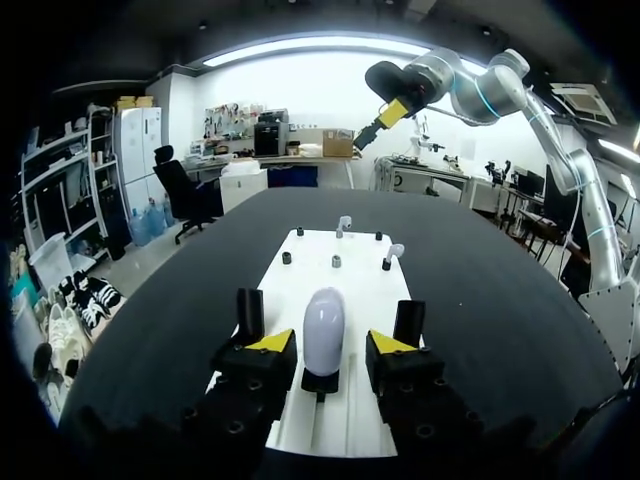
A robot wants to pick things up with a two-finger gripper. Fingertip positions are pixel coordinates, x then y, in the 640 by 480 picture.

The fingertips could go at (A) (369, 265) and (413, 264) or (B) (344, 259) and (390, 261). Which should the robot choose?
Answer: A

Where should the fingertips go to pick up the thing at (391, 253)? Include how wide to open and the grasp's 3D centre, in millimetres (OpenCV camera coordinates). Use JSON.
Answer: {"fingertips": [[375, 265], [407, 264]], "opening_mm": 42, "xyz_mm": [68, 15, 244]}

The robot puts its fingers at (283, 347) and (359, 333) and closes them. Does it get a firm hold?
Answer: Yes

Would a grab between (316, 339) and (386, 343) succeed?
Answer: No

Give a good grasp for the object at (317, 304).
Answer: [[287, 343], [359, 348]]

